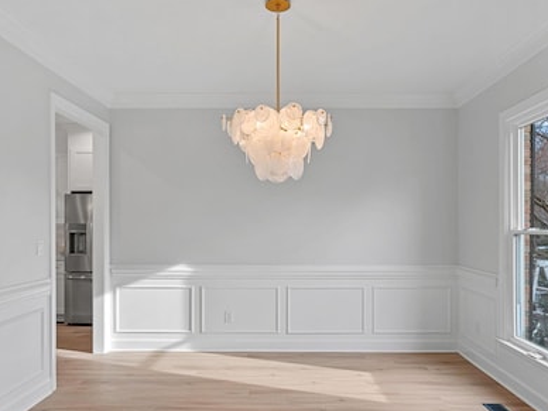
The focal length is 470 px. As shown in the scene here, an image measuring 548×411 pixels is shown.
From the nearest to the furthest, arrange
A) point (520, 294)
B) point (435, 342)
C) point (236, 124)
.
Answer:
point (236, 124), point (520, 294), point (435, 342)

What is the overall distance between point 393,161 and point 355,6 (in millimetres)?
2311

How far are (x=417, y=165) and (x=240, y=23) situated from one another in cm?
263

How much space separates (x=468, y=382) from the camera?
396 centimetres

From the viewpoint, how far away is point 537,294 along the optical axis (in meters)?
3.58

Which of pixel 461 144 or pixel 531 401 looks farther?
pixel 461 144

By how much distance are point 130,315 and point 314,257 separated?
2.06 metres

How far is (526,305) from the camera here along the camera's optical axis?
12.3 ft

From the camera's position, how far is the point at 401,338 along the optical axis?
497 cm

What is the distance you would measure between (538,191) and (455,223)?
144 cm

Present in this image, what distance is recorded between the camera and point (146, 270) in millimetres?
4980

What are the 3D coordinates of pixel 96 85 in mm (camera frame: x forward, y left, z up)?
(4582, 1708, 1148)

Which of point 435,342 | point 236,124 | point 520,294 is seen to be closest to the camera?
point 236,124

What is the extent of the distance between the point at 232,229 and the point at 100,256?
140 cm

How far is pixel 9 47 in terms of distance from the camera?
3250 millimetres

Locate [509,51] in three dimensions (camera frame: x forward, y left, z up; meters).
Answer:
(3.72, -1.81, 1.18)

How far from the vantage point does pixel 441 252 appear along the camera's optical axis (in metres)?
5.00

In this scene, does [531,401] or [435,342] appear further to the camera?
[435,342]

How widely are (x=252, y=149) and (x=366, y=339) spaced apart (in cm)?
281

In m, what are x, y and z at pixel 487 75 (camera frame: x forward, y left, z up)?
(4.20, -1.87, 1.13)

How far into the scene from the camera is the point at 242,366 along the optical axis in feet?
14.4

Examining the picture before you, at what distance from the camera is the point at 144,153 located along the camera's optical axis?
16.6 ft
